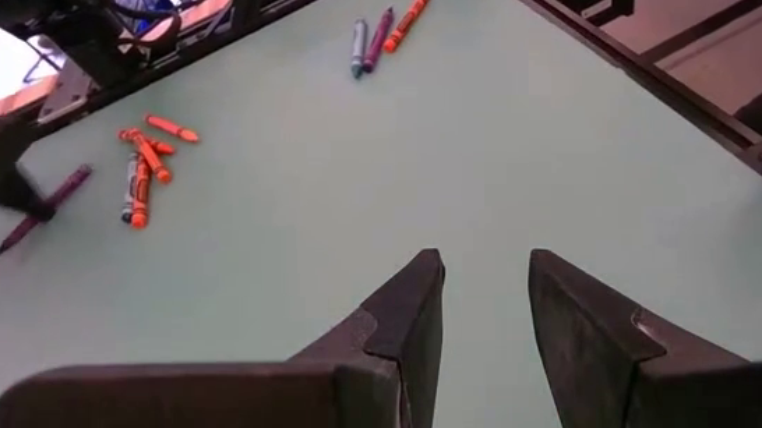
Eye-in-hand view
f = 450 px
**What's the horizontal direction, as seen in this image, that the teal-tipped crayon seen at (360, 29) should be moved to line up with the gripper?**
Right

**Would a straight-line move of 77 centimetres from the gripper's fingertips be enough to reach the orange crayon seen at (416, 9)?**
Yes

**Should the gripper go up or down in the frame to retreat from the teal-tipped crayon seen at (360, 29)?**
Down

